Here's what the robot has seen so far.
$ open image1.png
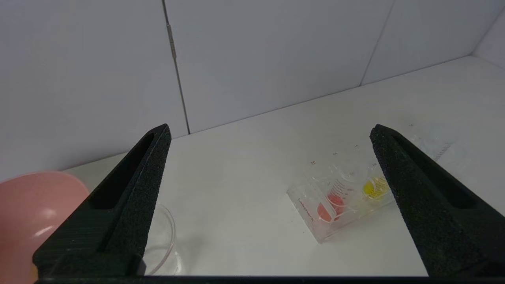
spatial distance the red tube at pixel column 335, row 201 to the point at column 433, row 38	21 inches
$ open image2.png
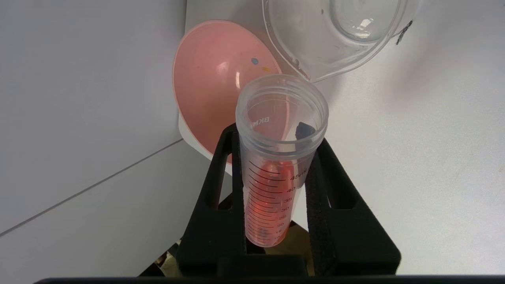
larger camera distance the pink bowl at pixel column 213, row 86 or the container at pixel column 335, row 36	the pink bowl
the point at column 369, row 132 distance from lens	10 inches
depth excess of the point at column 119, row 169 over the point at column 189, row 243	13 inches
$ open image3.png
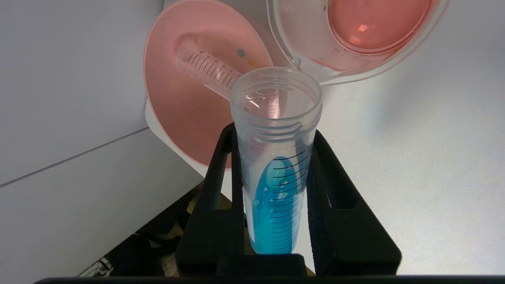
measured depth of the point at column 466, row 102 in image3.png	8 inches
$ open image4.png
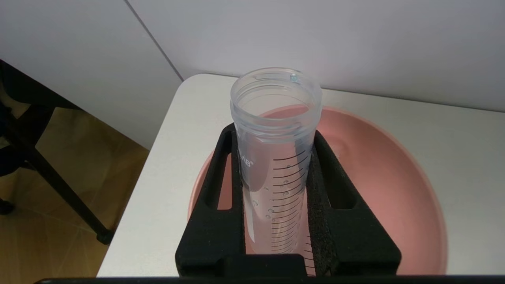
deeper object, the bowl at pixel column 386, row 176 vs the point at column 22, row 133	the point at column 22, row 133
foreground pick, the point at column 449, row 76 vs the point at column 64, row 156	the point at column 449, row 76
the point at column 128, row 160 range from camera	46 inches
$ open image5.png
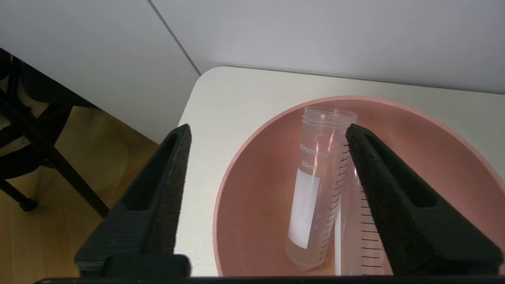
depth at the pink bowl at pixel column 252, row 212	7 inches
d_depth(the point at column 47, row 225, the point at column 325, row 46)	38 inches
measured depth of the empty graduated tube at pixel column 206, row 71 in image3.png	10 inches
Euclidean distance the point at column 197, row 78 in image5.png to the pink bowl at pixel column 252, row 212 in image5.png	9 inches
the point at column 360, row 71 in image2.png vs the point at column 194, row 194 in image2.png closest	the point at column 360, row 71 in image2.png
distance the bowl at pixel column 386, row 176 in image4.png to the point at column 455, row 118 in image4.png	5 inches
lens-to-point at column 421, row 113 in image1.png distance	21 inches
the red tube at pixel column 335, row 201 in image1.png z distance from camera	12 inches
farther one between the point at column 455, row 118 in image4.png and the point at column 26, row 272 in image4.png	the point at column 26, row 272 in image4.png
